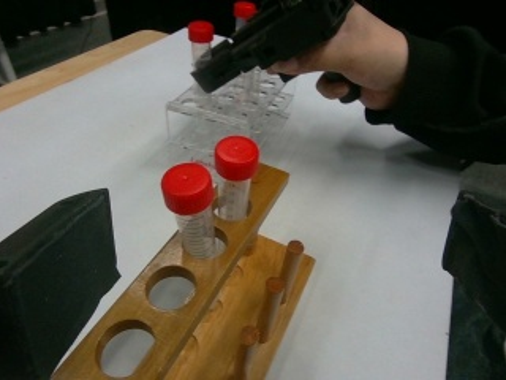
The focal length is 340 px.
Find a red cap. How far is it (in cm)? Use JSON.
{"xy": [187, 187], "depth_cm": 13.6}
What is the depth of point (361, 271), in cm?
27.2
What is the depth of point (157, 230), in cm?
28.9
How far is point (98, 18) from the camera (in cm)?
241.6
